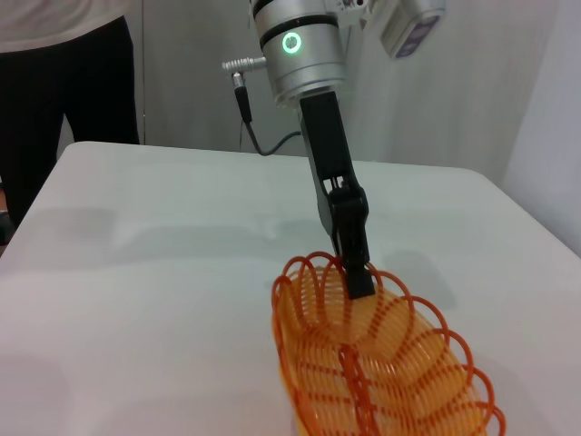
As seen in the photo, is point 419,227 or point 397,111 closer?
point 419,227

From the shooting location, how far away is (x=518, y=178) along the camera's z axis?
84.6cm

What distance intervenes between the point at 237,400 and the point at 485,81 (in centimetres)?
72.8

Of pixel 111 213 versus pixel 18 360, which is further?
pixel 111 213

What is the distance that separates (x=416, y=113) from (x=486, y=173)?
264mm

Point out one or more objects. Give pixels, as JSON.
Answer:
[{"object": "basket", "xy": [390, 364]}, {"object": "cable", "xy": [264, 153]}]

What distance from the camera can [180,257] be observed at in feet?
1.77

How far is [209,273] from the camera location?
0.52m

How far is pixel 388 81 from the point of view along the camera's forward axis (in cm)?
125.5

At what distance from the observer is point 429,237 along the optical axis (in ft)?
2.19

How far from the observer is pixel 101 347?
1.364 ft

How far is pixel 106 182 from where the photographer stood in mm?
659

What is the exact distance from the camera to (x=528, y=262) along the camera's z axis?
65.4 cm

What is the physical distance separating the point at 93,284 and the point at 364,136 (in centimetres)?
102.6

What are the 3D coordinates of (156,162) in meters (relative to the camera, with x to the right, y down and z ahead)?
(-0.186, -0.076, 0.733)

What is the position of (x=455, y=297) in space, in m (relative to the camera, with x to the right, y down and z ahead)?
(0.160, 0.079, 0.558)

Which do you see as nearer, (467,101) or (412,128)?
(467,101)

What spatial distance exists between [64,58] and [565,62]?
33.04 inches
